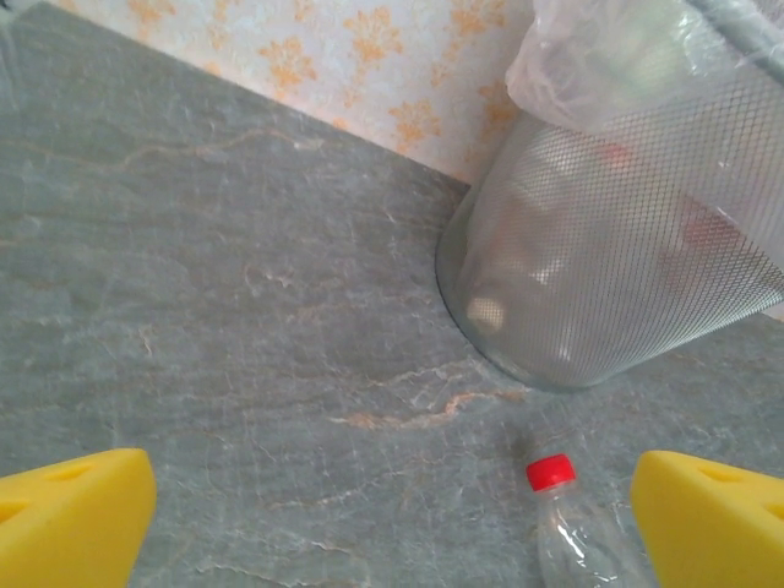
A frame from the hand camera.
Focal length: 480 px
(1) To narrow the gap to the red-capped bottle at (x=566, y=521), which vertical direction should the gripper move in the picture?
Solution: Down
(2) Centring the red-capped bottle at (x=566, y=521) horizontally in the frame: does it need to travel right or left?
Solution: Left
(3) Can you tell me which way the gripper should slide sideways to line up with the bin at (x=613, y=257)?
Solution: Right
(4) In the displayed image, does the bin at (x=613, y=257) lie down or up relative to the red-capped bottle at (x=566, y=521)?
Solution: Up
